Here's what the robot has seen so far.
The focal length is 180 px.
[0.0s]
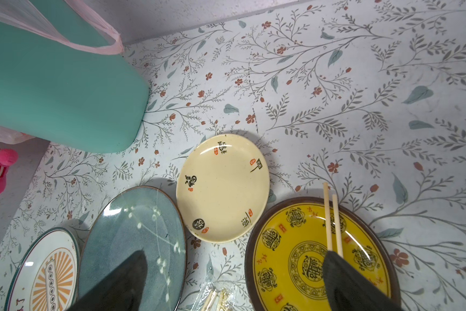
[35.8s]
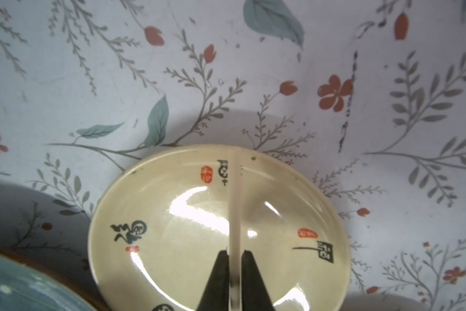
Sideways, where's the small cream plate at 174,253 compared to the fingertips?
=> 4cm left
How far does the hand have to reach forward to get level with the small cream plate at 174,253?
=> 2cm
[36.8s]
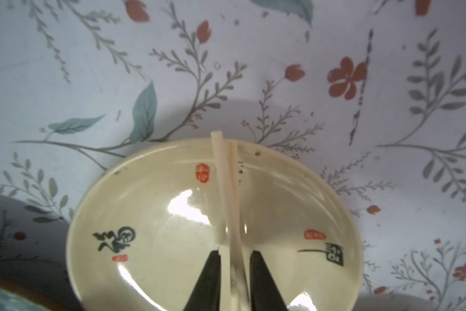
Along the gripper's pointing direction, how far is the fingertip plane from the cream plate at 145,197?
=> 1cm
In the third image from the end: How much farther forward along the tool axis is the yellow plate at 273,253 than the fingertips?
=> 9cm
